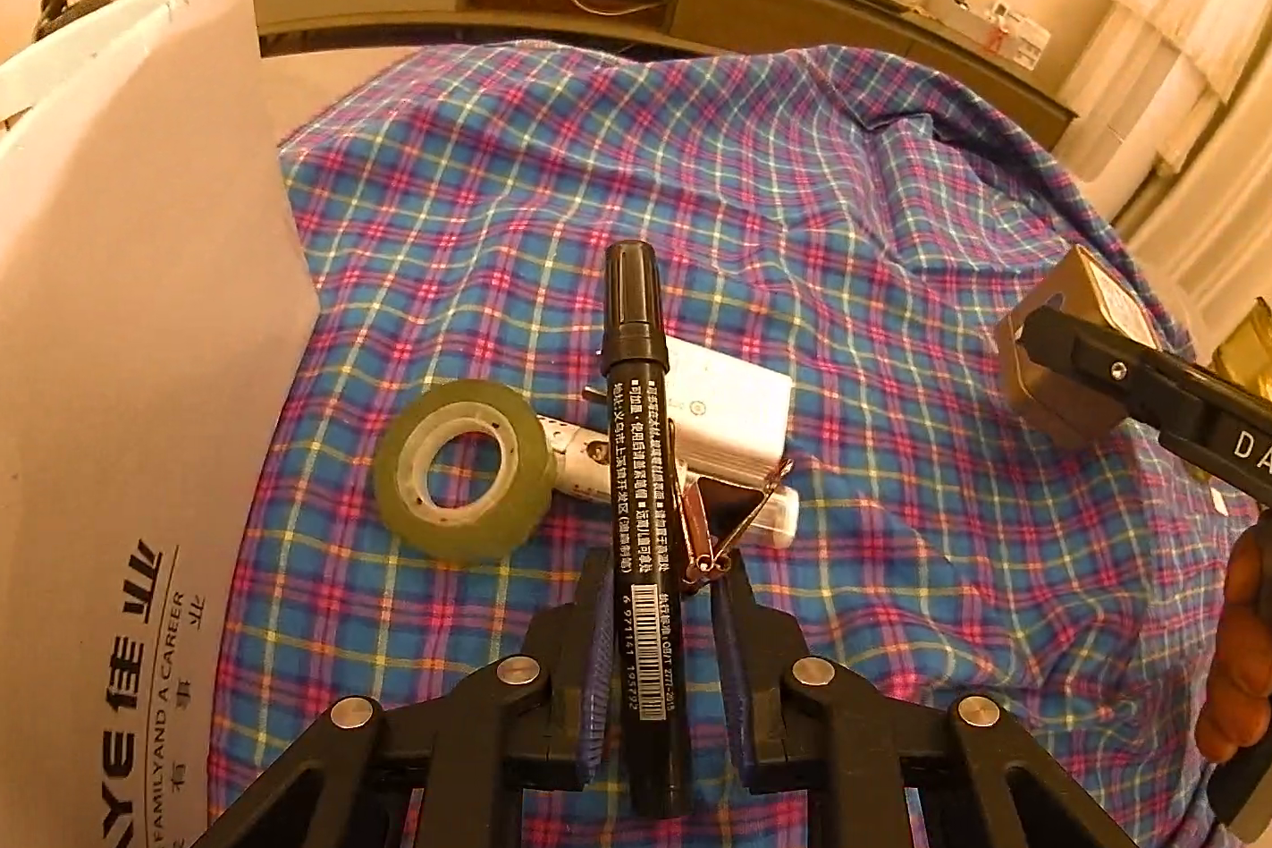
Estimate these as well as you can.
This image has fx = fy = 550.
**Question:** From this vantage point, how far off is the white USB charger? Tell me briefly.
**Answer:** Estimated at 5.9 inches.

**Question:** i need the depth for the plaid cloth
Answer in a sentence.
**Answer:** Its depth is about 9.9 inches.

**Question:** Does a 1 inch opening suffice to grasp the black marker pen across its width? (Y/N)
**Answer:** Y

